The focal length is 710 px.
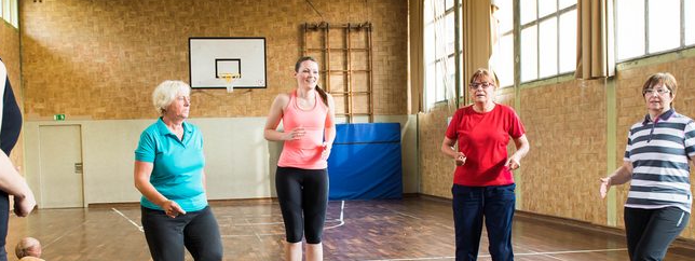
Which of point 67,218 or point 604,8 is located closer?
point 604,8

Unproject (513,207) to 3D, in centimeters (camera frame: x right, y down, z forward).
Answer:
(101, 47, 435)

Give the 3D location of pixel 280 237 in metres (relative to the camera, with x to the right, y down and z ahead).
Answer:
(-0.91, 1.44, 9.55)

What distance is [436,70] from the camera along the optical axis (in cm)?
1609

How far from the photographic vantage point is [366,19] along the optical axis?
1783 cm

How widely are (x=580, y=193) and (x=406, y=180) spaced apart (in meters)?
8.17

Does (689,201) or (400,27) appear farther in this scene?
(400,27)

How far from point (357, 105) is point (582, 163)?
8.65 m

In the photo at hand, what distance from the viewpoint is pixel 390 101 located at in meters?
18.0

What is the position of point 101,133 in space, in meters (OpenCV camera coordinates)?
(-5.85, 0.06, 16.93)

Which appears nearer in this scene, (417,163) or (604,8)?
(604,8)

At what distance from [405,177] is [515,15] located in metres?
6.85

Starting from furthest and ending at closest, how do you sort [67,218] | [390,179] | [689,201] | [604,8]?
[390,179]
[67,218]
[604,8]
[689,201]

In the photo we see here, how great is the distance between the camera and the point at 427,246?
8.18 meters

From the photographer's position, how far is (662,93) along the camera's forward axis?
387 cm

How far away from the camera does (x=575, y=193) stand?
1001 centimetres

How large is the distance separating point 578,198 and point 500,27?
3881mm

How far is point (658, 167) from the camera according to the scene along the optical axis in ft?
12.4

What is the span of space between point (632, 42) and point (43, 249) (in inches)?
307

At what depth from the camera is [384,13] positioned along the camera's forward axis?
17.9 metres

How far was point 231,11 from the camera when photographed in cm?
1728

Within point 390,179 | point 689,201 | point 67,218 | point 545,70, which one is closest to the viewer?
point 689,201

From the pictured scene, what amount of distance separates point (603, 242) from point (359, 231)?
336 cm
